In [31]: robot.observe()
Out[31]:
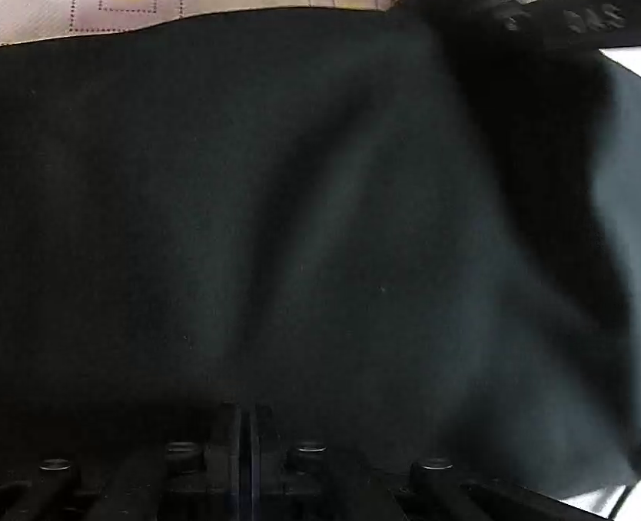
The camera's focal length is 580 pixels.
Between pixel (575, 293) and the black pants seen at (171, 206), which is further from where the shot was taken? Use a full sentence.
Between the black pants seen at (171, 206) and pixel (575, 293), the one lying at greater depth is pixel (575, 293).
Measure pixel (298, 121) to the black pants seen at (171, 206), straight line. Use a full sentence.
The actual distance between pixel (298, 121) and the black pants seen at (171, 206) is close to 1.8 in.
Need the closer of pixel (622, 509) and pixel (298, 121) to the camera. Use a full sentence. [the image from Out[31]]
Pixel (622, 509) and pixel (298, 121) differ in depth, and the closer of them is pixel (298, 121).
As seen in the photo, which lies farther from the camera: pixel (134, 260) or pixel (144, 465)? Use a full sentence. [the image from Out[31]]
Comparing pixel (144, 465) and pixel (134, 260), the more distant object is pixel (134, 260).
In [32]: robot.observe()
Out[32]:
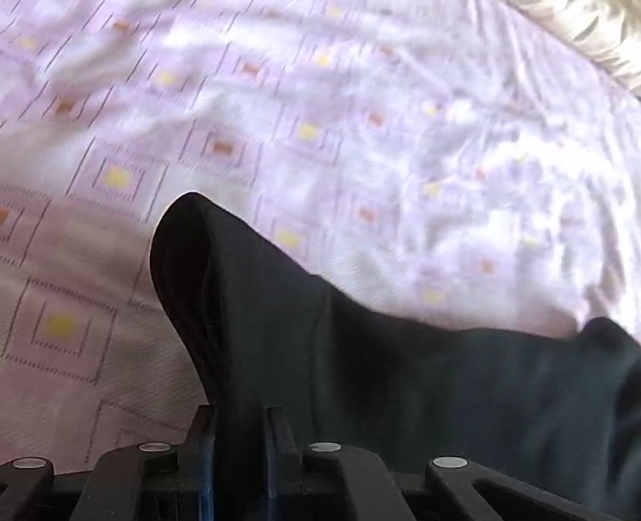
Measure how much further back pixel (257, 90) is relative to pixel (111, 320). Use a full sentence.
Depth-wise, pixel (257, 90) exceeds pixel (111, 320) by 4.4 in.
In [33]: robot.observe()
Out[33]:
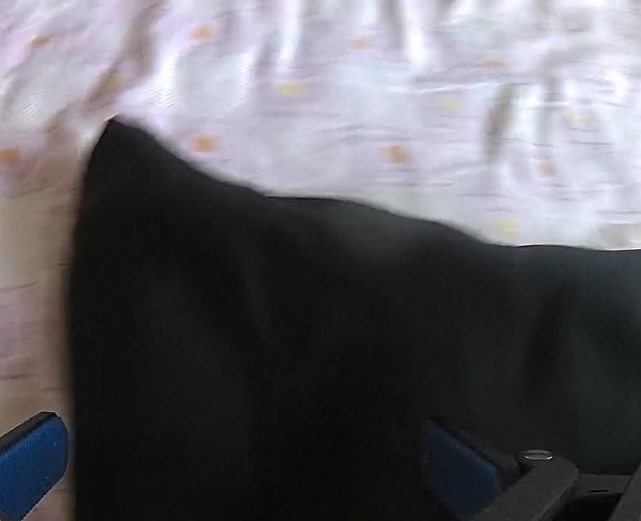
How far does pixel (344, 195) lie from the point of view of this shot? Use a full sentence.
Along the camera's viewing axis, pixel (344, 195) is 9.1 in out.
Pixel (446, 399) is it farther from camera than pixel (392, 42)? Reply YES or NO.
NO
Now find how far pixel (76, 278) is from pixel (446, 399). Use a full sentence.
The actual distance between pixel (446, 399) and pixel (76, 278) is close to 5.1 in.
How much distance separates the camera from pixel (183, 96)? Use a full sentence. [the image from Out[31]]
Pixel (183, 96) lies at roughly 6.2 in from the camera.
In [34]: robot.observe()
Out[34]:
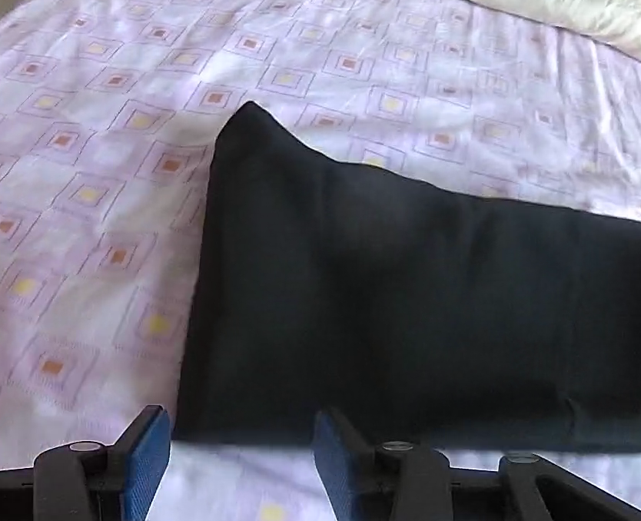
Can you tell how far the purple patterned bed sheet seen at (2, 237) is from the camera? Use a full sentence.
By my estimate, the purple patterned bed sheet seen at (2, 237) is 12.0 in from the camera.
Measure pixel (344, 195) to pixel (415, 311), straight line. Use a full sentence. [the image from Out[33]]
Between pixel (344, 195) and pixel (415, 311), the distance is 2.5 in.
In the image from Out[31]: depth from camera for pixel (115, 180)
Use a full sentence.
The estimated depth of pixel (115, 180) from the camera is 5.8 in.
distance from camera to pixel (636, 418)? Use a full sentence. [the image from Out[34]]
The range from the camera to pixel (636, 418) is 10.2 in.
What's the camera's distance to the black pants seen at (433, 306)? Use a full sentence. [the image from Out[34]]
The camera is separated from the black pants seen at (433, 306) by 11.5 in.
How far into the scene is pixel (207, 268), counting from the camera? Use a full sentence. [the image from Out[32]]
The z-distance from the camera to pixel (207, 268) is 6.9 in.
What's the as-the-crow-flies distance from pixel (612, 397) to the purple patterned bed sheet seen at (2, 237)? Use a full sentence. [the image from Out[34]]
The 3D distance between pixel (612, 397) and the purple patterned bed sheet seen at (2, 237) comes to 14.1 in.
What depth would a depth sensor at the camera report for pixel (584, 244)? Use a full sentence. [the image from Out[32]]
The distance between the lens and pixel (584, 244) is 15.9 in.
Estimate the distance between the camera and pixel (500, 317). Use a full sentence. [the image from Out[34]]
Seen from the camera, pixel (500, 317) lies at a depth of 11.4 in.
